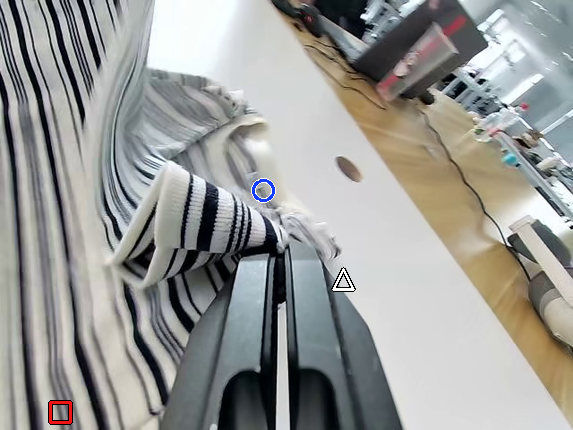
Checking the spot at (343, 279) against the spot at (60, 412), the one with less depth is the spot at (60, 412).
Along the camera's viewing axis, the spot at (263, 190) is 23.6 centimetres out.
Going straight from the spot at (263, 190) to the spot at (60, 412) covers 18.3 centimetres.
